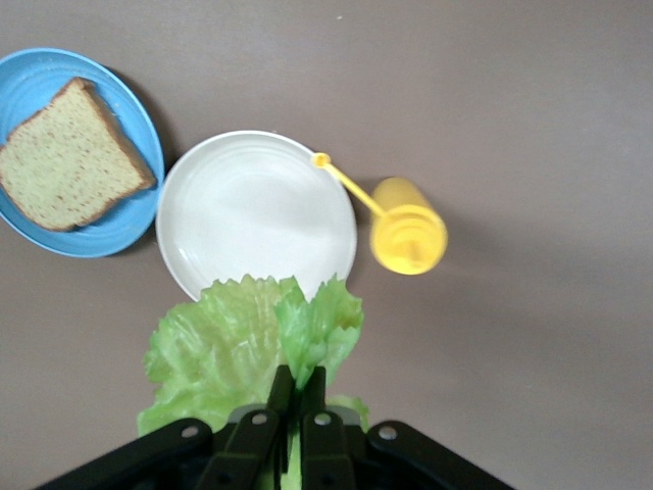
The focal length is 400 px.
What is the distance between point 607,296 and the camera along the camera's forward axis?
1.309ft

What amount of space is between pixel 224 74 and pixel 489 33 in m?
0.24

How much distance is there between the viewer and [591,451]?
0.46 m

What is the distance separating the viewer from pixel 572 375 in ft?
1.41

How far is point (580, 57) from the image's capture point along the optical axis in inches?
13.41

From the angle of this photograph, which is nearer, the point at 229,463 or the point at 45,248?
the point at 229,463

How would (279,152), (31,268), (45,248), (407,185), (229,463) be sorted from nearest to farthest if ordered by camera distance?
(229,463) < (407,185) < (279,152) < (45,248) < (31,268)

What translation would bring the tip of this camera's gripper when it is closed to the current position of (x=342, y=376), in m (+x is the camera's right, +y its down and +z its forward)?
(0.026, 0.091, 0.295)

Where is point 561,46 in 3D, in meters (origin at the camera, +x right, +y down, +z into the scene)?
(0.202, -0.174, 0.339)

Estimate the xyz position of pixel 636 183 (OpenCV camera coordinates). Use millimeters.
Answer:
(288, -59, 367)

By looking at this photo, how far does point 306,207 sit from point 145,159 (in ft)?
0.56

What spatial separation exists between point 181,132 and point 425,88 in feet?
0.79

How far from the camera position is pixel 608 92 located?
1.137ft

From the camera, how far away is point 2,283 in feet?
1.52

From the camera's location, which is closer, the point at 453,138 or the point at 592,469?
the point at 453,138

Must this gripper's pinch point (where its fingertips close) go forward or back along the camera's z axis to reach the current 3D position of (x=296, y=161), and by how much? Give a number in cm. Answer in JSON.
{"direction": "forward", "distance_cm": 21.7}

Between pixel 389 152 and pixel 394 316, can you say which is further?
pixel 394 316

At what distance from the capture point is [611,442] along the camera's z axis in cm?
45.2

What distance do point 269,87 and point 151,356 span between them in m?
0.28

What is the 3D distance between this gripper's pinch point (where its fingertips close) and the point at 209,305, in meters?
0.06

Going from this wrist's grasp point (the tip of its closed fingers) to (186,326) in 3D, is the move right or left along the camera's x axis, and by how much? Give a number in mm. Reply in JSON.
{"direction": "left", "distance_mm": 53}

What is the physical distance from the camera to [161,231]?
39.8 centimetres

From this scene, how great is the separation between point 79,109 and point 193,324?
1.015ft

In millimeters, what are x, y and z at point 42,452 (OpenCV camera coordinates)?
(-392, 282, 535)

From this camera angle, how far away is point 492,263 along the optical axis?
0.40 meters

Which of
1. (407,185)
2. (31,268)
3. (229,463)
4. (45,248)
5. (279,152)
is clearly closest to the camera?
(229,463)

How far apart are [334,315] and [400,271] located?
98 millimetres
